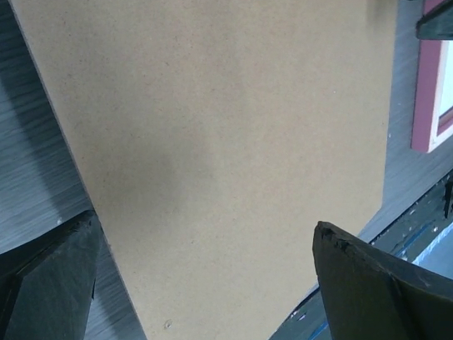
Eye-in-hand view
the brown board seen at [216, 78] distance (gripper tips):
4 inches
